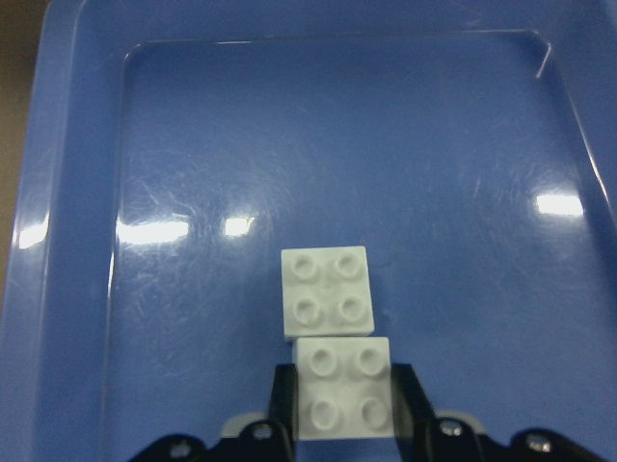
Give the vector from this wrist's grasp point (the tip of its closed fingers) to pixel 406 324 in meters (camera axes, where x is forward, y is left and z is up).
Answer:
(0.018, -0.026, 0.020)

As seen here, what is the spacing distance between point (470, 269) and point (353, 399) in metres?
0.078

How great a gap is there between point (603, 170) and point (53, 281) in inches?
9.13

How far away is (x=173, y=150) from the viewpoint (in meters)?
0.201

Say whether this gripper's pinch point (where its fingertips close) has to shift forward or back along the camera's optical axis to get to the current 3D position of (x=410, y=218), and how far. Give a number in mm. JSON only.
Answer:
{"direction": "forward", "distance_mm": 34}

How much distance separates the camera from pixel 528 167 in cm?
20.6

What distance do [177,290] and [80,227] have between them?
0.143 ft

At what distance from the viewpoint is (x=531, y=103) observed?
0.719 ft

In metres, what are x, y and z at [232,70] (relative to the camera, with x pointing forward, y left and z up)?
(0.217, 0.038, 0.078)

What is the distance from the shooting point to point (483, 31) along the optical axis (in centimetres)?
23.3

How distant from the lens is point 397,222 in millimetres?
193

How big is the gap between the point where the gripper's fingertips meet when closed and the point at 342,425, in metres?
0.017

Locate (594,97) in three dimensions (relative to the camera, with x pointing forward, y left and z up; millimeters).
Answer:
(210, -134, 63)

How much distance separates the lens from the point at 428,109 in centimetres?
21.5

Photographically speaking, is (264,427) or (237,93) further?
(237,93)

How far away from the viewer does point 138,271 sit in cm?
18.0

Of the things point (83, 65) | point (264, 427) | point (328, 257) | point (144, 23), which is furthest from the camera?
point (144, 23)

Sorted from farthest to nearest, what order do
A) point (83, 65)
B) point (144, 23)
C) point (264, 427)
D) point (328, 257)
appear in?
point (144, 23) → point (83, 65) → point (328, 257) → point (264, 427)

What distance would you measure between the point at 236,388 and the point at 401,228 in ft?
0.305

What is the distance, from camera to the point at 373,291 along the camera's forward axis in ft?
0.598

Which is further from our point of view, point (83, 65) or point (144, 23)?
point (144, 23)

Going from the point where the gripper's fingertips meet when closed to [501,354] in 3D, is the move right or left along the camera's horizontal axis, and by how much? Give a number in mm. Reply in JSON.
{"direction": "right", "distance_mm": 63}

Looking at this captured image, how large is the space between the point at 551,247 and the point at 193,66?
0.184 m

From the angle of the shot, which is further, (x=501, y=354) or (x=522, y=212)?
(x=522, y=212)

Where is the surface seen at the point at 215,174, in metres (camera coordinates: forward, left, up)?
(0.197, 0.042, 0.025)

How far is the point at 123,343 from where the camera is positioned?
170 mm

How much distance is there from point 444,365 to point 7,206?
191mm
